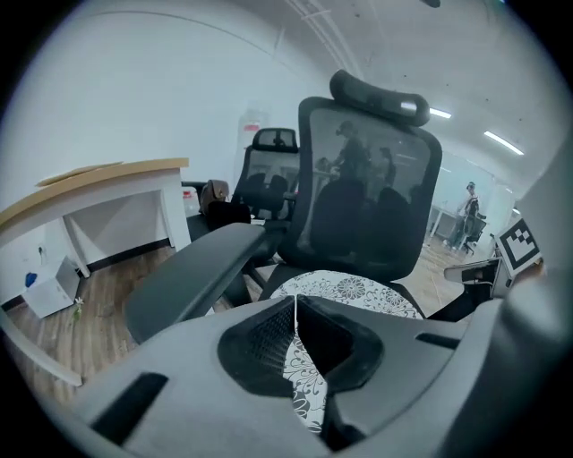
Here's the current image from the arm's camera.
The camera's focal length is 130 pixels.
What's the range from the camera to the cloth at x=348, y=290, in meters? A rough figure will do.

approximately 0.34 meters

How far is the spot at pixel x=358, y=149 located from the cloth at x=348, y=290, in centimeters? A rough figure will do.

approximately 40 centimeters

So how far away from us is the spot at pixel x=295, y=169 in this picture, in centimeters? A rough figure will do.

approximately 83 centimeters

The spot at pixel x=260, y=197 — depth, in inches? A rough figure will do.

approximately 35 inches

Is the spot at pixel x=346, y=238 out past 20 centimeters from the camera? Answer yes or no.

yes

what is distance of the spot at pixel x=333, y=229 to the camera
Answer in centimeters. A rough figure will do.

approximately 37 centimeters

